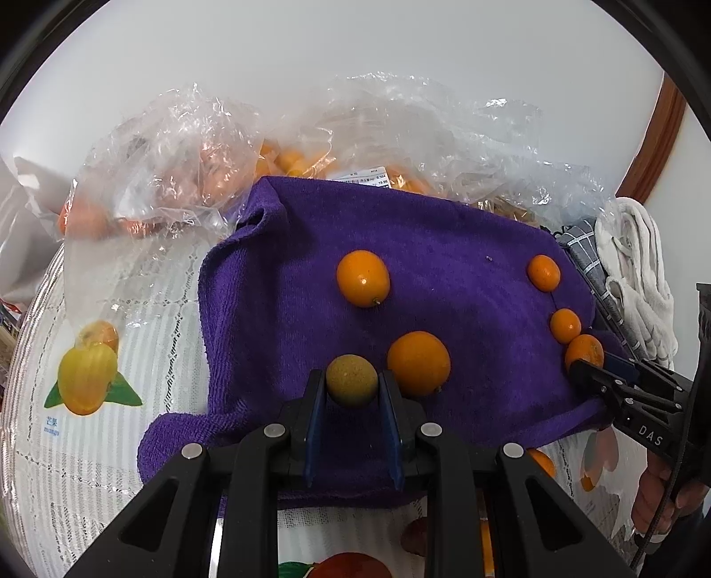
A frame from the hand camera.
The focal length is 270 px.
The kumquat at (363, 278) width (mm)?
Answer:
That'd be about 31 mm.
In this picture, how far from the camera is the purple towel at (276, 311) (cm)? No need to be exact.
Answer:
Around 16 cm.
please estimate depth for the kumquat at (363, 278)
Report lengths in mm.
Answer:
Depth: 158 mm.
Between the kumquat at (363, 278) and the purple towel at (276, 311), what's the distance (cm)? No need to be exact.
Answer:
About 5 cm, straight-line.
